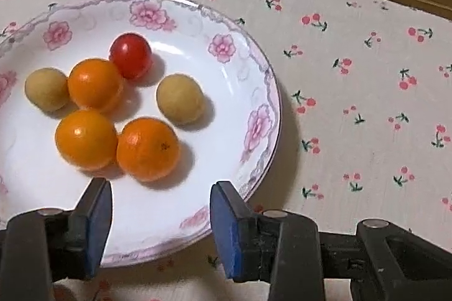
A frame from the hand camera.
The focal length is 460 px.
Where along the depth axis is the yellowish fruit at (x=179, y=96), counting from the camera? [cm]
Estimated at 25.9 centimetres.
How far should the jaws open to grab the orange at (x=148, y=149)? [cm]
The orange at (x=148, y=149): about 3.2 centimetres.
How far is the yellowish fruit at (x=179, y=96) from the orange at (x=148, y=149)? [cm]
Around 4.0 centimetres.
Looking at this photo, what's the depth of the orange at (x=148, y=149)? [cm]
About 23.5 centimetres from the camera.
